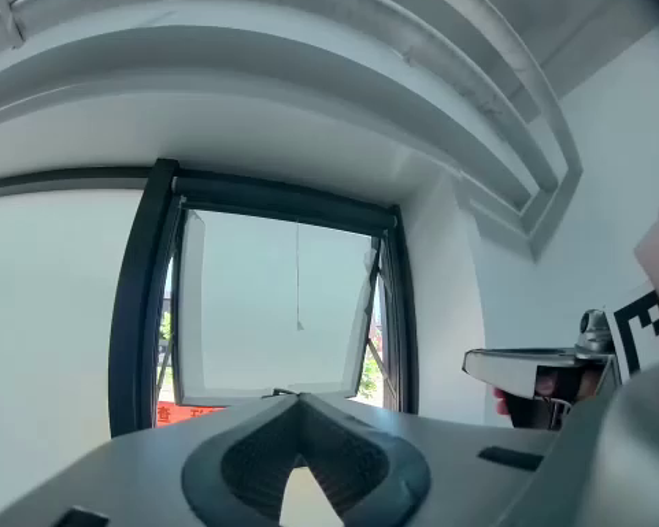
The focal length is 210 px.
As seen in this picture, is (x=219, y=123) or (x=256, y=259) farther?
(x=256, y=259)

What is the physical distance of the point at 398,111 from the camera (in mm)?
579

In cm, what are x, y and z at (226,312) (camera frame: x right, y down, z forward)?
(-38.4, 18.2, 70.0)

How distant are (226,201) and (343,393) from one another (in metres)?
0.95

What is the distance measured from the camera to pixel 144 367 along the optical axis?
36.8cm

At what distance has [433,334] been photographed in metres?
0.66

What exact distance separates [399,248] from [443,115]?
1.792ft

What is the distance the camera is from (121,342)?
0.34 meters

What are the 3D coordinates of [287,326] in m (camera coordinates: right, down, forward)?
(-0.169, 0.254, 0.794)

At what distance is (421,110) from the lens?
62.0 centimetres

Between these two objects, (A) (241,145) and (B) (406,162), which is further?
(B) (406,162)

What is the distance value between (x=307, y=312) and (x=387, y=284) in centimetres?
35.2

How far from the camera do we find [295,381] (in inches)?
31.50

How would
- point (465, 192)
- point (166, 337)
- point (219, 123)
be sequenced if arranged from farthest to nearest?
1. point (465, 192)
2. point (166, 337)
3. point (219, 123)

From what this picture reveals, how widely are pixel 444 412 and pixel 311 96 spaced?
1002mm

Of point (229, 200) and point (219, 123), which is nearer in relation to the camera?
point (219, 123)

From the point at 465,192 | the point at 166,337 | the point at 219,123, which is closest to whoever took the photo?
the point at 219,123

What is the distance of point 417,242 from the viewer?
2.606 feet

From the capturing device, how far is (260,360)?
0.74 metres

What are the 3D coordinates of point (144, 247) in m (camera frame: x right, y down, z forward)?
(-0.501, -0.058, 0.438)

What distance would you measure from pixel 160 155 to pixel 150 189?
0.439 ft

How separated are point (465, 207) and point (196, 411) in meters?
1.27

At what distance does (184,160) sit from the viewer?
566 millimetres
